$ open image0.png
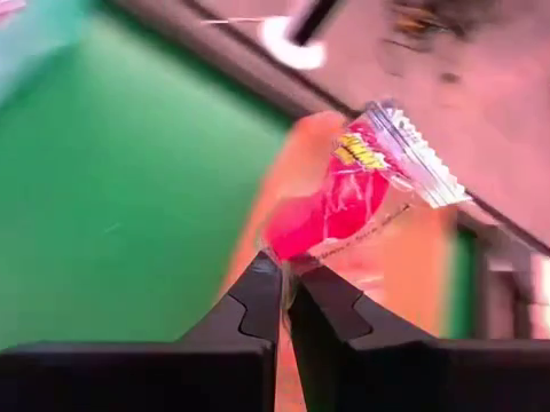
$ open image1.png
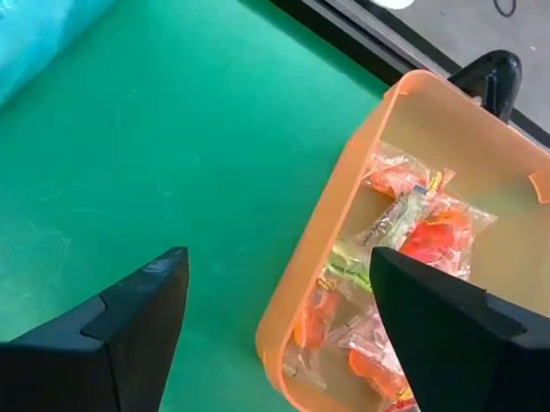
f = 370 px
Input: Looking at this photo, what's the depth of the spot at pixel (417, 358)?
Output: 0.087 meters.
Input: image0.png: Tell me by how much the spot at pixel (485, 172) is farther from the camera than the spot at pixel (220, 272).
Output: 1.755 meters.
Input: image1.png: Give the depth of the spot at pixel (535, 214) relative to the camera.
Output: 0.241 meters.
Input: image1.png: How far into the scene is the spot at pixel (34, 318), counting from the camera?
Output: 0.181 meters.
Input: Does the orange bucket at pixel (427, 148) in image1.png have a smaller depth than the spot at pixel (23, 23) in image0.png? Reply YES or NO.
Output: NO.
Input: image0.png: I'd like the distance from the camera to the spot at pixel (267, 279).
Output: 0.082 meters.
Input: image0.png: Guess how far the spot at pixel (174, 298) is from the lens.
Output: 0.232 meters.
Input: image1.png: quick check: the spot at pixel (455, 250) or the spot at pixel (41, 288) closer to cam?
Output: The spot at pixel (41, 288).
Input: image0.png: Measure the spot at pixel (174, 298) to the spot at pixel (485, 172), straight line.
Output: 2.133 meters.
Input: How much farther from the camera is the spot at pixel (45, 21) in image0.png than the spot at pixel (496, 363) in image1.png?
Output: 0.144 meters.
